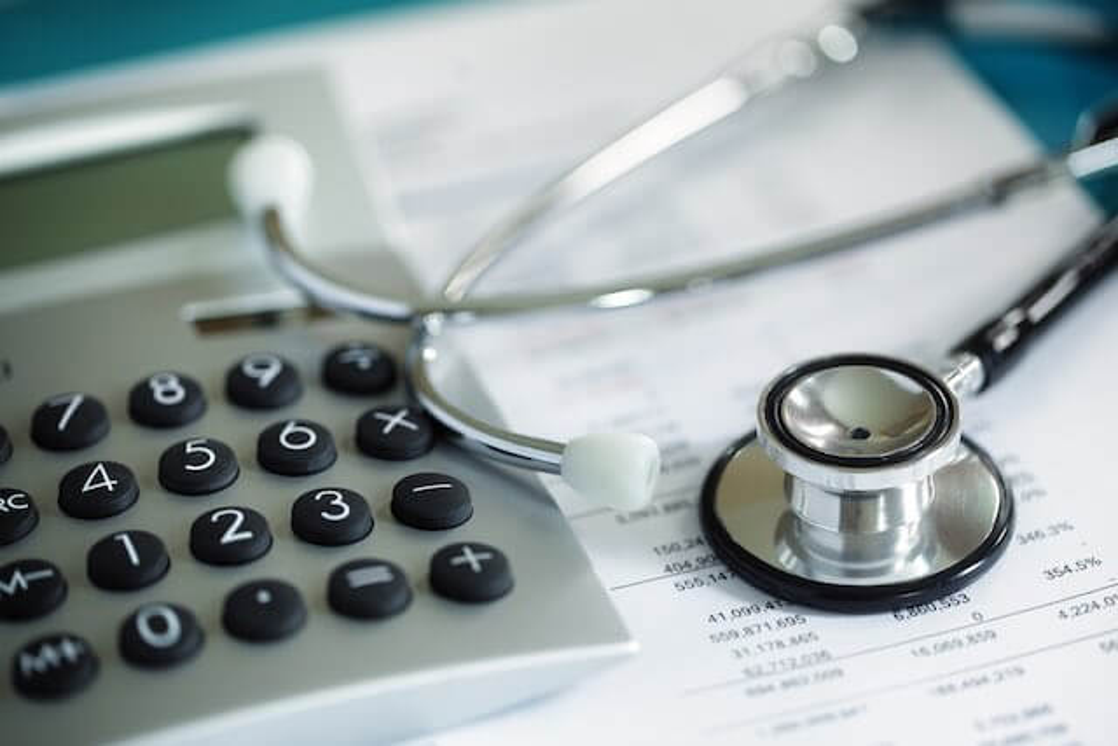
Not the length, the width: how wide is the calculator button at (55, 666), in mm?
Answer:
12
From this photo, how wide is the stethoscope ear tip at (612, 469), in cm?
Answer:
1.1
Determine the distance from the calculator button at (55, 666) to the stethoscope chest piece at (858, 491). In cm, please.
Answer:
11.8
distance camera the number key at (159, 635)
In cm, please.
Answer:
33.4
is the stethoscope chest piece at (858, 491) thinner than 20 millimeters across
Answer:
No.
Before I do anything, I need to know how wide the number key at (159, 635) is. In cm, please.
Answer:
1.2
